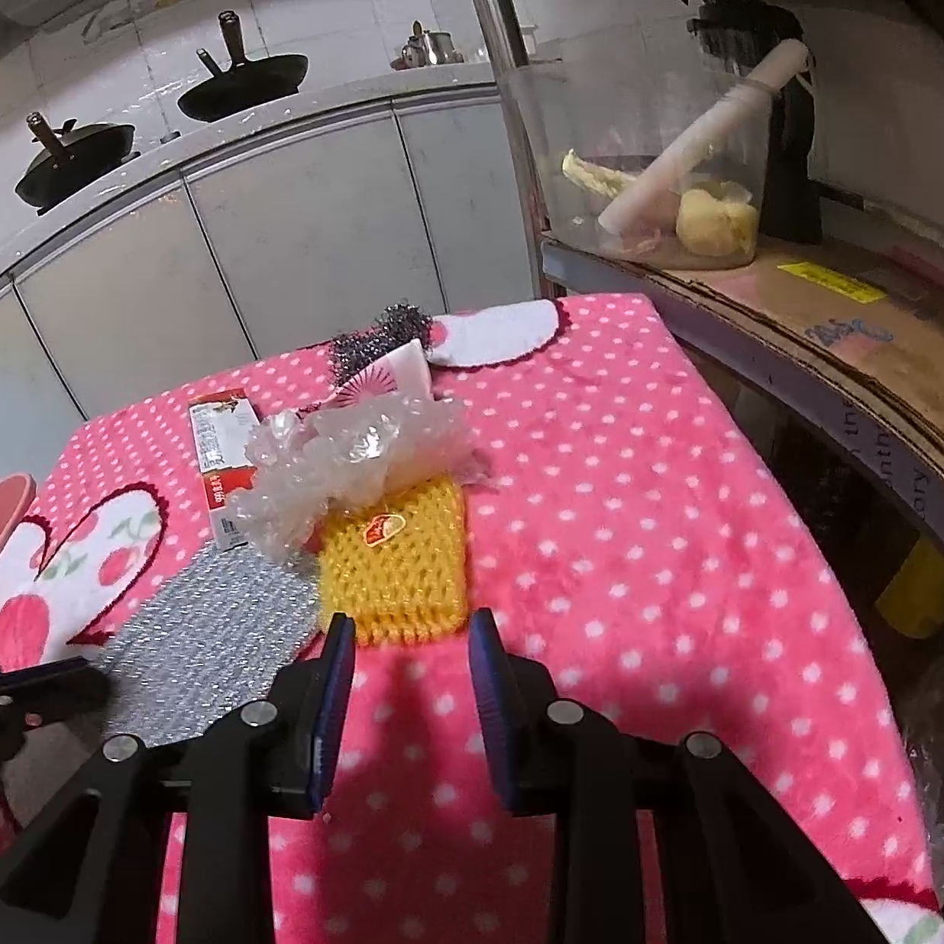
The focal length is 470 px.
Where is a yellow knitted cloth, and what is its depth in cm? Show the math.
Pixel: (396, 572)
Opposite edges: (318, 565), (467, 558)
Size in the image = sqrt((467 - 318)**2 + (565 - 558)**2) = 149 px
Actual size ~ 5.6 cm
Depth = focal length * actual size / size in the image = 470 * 5.6 / 149 = 17.7 cm
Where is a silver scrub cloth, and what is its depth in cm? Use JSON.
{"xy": [224, 627], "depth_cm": 17.4}
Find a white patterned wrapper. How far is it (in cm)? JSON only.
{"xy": [389, 373], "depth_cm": 22.0}
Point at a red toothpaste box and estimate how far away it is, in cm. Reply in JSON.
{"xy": [224, 466], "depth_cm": 22.1}
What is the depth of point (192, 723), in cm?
14.2
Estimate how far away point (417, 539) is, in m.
0.173
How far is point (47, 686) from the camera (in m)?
0.130
